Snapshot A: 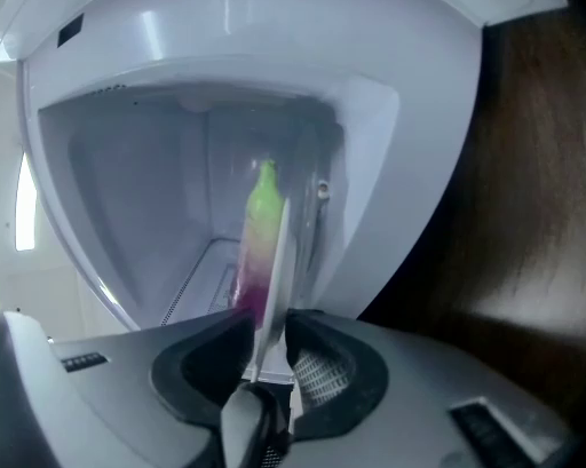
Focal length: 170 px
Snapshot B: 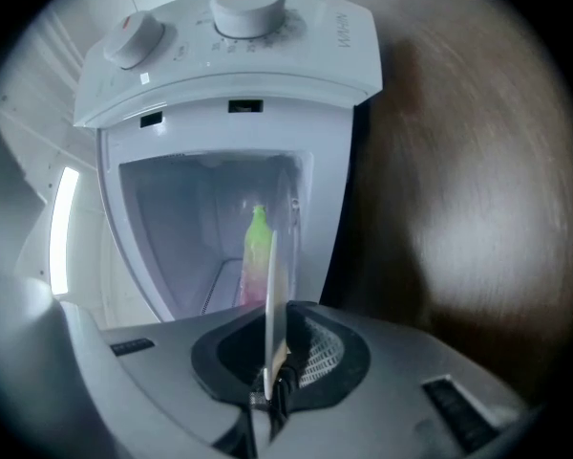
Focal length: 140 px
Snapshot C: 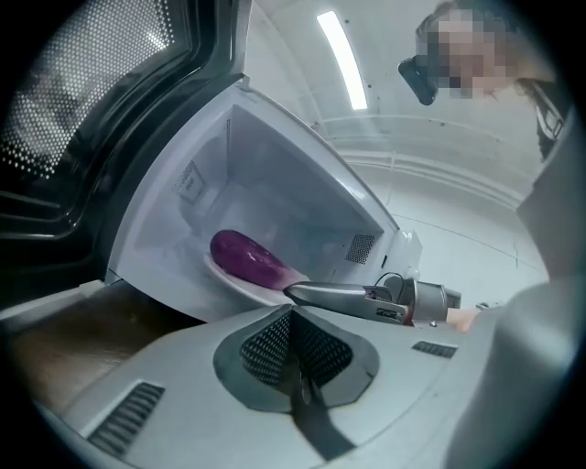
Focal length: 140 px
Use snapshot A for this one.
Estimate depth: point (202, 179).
0.275 metres
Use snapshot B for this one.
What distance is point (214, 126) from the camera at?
0.083 metres
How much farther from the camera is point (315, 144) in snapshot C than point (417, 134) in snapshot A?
0.101 metres
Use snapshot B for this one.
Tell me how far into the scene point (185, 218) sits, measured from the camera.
0.221 metres
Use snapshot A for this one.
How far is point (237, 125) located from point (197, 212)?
0.170 metres
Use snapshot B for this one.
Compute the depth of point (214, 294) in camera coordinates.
0.294 metres
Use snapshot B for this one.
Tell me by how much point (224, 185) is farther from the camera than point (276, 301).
0.235 metres
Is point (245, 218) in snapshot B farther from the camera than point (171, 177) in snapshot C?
yes
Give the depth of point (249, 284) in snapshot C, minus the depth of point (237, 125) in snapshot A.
-0.104 metres
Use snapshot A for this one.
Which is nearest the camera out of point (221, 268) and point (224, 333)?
point (224, 333)
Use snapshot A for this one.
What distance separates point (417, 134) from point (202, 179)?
0.313 metres
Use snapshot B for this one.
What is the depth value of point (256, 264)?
0.120 metres
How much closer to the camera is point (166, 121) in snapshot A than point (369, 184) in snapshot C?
2.041 metres
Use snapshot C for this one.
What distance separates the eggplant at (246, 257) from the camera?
0.140 metres
